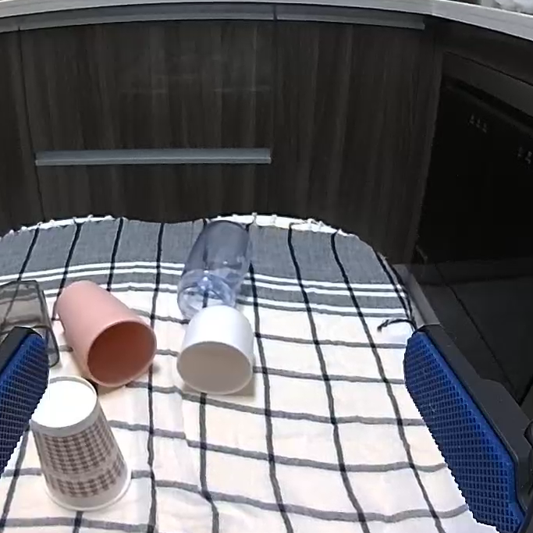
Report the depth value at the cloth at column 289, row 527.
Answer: 291 mm.
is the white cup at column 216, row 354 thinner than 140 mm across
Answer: Yes.
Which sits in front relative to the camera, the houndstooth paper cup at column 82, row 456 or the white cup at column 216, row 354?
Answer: The houndstooth paper cup.
